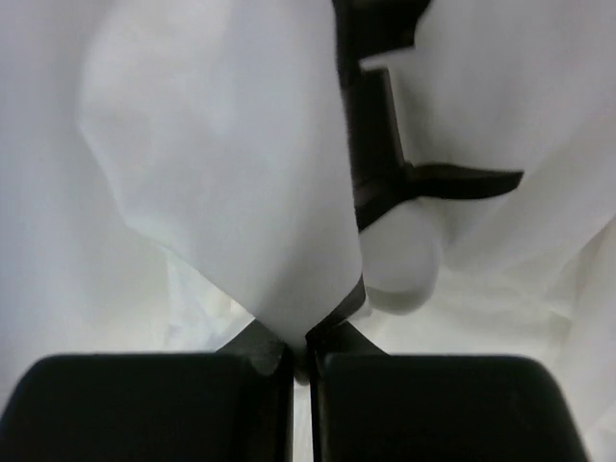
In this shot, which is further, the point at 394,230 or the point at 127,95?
the point at 127,95

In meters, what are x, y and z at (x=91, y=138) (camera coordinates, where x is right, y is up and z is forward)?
(-0.116, 0.051, 0.202)

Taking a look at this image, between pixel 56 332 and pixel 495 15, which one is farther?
pixel 56 332

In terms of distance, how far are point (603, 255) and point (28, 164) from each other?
1.011 ft

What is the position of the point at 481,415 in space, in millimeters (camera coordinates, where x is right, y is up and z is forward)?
(14, -15, 30)

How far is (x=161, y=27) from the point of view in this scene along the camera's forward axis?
170mm

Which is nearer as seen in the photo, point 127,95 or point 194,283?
point 127,95

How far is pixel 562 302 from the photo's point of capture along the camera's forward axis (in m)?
0.167

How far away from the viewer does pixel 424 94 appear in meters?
0.155

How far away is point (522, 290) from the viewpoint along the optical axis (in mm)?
169

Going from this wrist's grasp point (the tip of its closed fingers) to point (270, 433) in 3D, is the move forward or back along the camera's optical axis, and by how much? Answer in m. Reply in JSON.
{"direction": "back", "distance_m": 0.093}

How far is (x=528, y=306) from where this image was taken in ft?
0.562

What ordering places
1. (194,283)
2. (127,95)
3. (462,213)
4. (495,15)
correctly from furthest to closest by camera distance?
(194,283) > (127,95) > (462,213) > (495,15)

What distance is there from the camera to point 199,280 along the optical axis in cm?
21.8

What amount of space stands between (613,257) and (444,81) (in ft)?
0.327

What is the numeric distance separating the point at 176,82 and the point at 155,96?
1.6 cm

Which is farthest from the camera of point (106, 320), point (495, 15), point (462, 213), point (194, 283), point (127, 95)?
point (106, 320)

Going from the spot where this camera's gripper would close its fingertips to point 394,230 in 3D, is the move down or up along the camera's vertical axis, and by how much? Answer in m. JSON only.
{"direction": "up", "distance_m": 0.021}

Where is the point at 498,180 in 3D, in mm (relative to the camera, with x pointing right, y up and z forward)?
(77, 21, 150)

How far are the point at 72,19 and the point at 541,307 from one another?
0.263 metres

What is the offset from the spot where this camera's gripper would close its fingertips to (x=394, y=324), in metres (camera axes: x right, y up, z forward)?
(0.047, -0.026, 0.042)

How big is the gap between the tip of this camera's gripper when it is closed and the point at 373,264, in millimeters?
38

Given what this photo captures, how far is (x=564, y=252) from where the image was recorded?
156 millimetres

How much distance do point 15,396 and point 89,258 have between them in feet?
0.788

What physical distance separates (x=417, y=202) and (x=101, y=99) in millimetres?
166

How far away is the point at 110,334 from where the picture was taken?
0.868ft

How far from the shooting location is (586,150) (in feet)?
0.470
